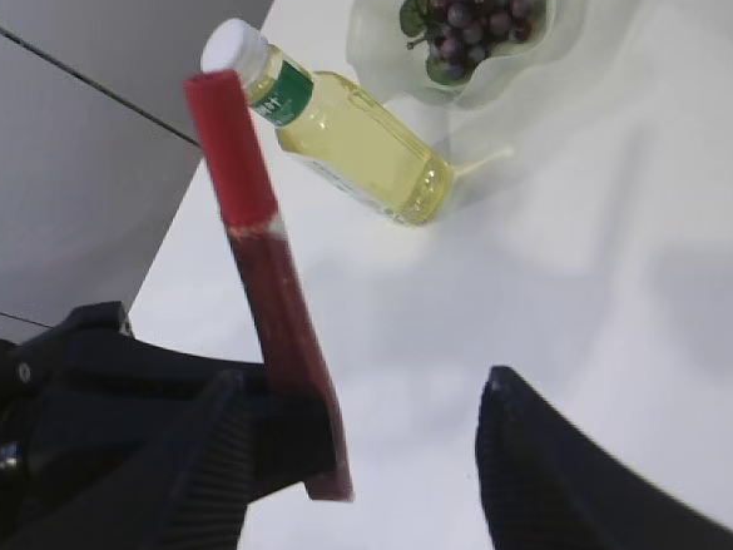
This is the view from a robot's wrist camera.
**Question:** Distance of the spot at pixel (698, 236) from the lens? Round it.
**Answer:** Approx. 35 cm

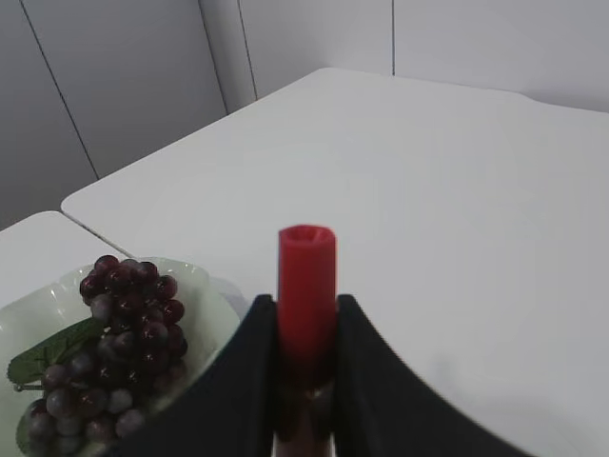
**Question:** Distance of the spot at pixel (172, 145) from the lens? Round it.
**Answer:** Approx. 78 cm

